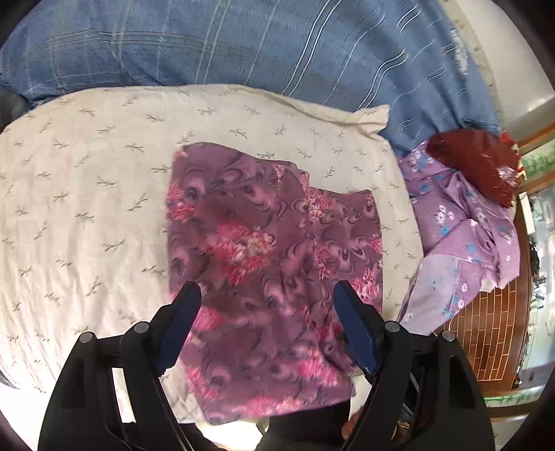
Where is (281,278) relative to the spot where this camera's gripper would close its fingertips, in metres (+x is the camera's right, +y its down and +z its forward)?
(0.012, 0.015, 0.077)

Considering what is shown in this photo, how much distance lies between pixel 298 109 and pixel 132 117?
0.938ft

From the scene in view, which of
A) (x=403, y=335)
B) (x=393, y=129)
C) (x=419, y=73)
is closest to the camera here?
(x=403, y=335)

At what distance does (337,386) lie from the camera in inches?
6.49

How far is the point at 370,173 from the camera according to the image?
1.262ft

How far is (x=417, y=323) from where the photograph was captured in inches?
12.81

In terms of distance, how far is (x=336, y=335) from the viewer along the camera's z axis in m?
0.217

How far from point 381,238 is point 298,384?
237mm

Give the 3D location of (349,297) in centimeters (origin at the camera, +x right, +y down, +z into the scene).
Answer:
(3.9, 3.4, 9.5)

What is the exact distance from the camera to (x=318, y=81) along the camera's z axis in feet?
1.110

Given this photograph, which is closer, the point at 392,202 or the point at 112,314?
the point at 112,314

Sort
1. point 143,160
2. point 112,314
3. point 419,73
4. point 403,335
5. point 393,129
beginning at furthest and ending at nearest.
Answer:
point 393,129
point 419,73
point 143,160
point 112,314
point 403,335

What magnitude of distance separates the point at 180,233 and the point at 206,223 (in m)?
0.027

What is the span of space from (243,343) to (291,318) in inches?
2.01

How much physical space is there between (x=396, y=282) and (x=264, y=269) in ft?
0.902

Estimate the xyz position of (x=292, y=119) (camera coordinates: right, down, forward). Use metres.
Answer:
(0.043, -0.195, 0.350)

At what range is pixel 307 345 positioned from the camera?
7.09 inches

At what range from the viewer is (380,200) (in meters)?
0.372

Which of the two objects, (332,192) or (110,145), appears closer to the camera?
(110,145)

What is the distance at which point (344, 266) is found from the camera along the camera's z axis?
25.5cm

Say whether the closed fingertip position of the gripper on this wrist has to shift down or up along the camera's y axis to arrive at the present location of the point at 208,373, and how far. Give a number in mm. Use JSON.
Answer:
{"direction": "down", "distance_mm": 94}

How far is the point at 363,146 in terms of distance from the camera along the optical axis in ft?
1.324

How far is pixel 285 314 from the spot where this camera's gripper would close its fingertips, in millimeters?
78

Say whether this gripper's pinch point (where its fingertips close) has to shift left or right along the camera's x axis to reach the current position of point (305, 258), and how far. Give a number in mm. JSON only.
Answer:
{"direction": "right", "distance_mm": 39}

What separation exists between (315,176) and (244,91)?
0.612 ft

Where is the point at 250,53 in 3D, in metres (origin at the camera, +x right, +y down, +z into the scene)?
(-0.031, -0.294, 0.274)

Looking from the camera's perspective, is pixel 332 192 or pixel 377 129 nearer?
pixel 332 192
